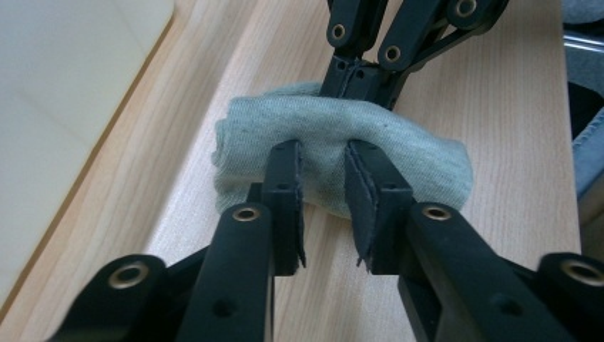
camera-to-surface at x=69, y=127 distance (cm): 12.7
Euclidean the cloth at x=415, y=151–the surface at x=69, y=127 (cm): 13.5
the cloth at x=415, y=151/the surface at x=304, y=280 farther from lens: surface at x=304, y=280
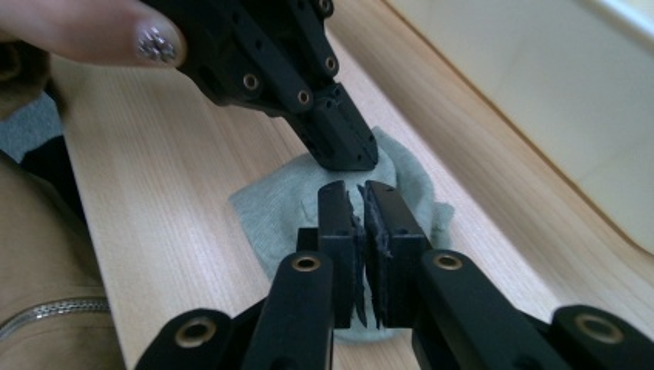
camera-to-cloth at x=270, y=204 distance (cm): 14.0
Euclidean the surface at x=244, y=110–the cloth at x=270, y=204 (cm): 7.9
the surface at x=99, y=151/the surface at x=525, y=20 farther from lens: surface at x=99, y=151
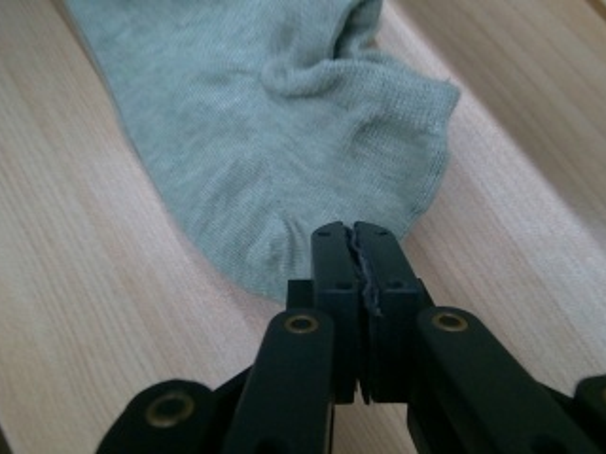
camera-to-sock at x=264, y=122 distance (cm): 12.2
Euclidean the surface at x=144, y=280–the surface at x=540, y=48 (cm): 13.8
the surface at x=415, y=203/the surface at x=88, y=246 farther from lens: surface at x=88, y=246
